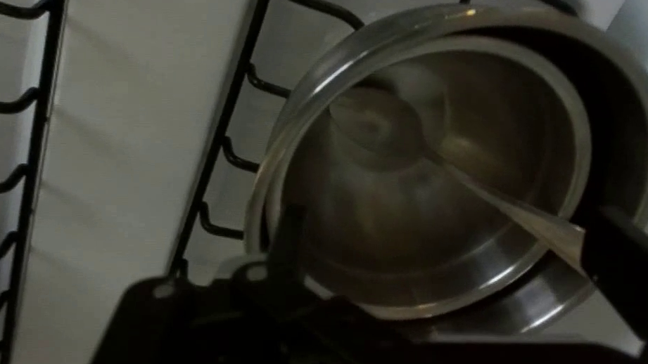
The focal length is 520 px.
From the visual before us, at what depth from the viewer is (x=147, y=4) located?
0.31 meters

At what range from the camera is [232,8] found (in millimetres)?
318

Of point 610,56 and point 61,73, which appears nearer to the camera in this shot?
point 610,56

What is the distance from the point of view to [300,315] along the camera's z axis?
9.4 centimetres

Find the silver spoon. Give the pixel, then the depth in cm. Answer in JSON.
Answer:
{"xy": [517, 204], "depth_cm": 29.6}

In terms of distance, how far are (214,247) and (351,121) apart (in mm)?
172

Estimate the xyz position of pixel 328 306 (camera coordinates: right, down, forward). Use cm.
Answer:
(0.1, 2.3, 9.7)

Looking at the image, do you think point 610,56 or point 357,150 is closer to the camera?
point 610,56

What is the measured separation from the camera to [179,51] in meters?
0.33

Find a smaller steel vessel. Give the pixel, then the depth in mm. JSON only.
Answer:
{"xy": [581, 145], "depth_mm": 267}

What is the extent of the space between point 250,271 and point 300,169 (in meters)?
0.19

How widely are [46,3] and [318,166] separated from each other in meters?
0.18

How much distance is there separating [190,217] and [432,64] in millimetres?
216

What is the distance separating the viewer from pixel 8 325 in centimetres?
42.1

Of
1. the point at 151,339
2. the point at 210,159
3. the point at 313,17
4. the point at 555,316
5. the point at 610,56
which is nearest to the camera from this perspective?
the point at 151,339

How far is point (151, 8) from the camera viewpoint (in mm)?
310

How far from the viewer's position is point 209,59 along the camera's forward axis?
0.33 m

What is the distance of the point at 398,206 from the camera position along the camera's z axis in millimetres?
335

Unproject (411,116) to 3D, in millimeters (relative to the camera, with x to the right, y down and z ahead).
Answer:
(54, -40, 313)
